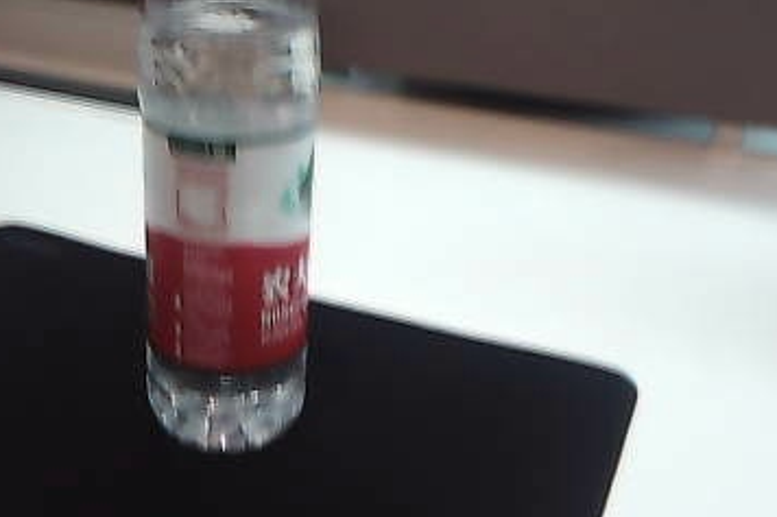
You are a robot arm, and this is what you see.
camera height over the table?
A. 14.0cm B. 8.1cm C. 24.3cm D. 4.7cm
C

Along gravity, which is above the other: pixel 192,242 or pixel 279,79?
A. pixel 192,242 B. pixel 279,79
B

